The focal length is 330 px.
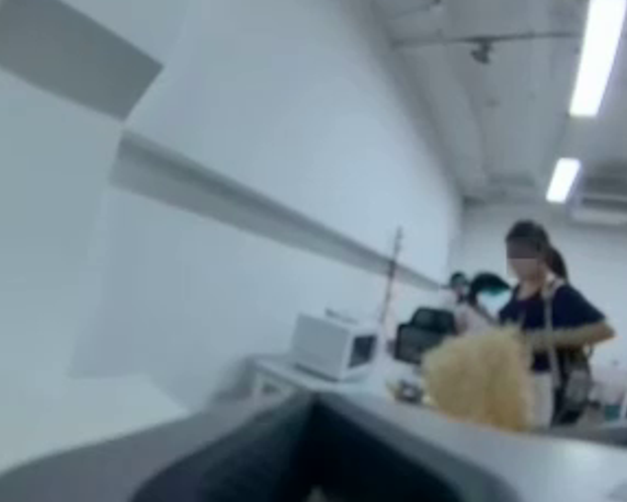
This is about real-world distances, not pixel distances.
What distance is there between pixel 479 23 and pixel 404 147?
1135mm

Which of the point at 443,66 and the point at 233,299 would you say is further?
the point at 443,66

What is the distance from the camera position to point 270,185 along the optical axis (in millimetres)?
1315

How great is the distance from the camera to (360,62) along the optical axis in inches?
71.91

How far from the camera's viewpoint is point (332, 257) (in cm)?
208.0

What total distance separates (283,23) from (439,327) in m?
2.04

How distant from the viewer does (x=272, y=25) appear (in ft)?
3.91

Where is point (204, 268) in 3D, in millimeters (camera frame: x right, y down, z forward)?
(-432, 73, 1280)

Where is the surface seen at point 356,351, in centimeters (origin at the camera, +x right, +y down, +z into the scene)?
(19.0, 45.0, 143.8)

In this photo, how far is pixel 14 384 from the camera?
57.3 cm

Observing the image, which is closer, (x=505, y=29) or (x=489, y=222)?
(x=505, y=29)

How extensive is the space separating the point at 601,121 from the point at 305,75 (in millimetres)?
3335

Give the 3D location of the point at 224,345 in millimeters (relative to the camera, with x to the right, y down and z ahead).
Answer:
(-391, 421, 1413)

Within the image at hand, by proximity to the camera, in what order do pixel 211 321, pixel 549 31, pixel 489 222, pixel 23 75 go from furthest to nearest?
pixel 489 222, pixel 549 31, pixel 211 321, pixel 23 75

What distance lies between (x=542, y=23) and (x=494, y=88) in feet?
3.15

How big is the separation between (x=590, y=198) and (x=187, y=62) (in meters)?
5.16

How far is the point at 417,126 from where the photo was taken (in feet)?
9.23

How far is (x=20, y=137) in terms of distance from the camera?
56.5 centimetres

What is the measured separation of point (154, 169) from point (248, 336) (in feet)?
2.89

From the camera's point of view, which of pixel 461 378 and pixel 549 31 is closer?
pixel 461 378

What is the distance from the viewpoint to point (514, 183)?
4331 mm

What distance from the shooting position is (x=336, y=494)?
0.10m

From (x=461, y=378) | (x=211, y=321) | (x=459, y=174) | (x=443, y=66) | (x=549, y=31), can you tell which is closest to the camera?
(x=461, y=378)
